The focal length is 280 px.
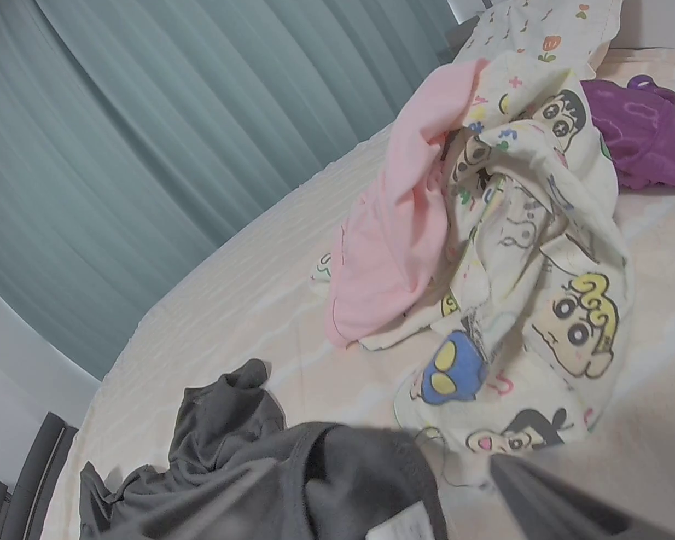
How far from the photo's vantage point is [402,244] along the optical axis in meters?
0.17

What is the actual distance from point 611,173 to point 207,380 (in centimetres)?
44.7

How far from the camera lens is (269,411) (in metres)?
0.21

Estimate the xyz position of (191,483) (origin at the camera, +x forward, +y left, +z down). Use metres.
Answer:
(0.199, 0.140, 0.184)

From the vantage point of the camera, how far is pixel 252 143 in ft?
4.38

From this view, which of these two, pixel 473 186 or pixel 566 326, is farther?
pixel 473 186

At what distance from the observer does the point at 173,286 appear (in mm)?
1640

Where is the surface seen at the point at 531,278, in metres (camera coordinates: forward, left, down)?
(0.116, -0.092, 0.001)

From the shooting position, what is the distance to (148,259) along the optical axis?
154.3 cm

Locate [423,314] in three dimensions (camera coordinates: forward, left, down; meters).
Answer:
(0.181, -0.057, 0.029)

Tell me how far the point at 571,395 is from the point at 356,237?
183 mm

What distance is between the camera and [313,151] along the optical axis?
54.38 inches

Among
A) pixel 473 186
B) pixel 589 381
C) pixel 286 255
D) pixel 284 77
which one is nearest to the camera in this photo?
pixel 589 381

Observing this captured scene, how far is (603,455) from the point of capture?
71 millimetres

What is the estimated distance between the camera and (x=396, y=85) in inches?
50.21

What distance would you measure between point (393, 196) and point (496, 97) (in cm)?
9.1

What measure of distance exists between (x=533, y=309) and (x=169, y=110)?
64.30 inches

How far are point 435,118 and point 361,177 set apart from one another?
0.47m

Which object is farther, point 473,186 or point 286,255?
point 286,255

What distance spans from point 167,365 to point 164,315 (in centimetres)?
51.6

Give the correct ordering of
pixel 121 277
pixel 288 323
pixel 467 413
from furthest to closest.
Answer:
pixel 121 277 > pixel 288 323 > pixel 467 413

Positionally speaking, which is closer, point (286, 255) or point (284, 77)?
point (286, 255)

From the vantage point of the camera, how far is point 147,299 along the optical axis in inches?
65.60
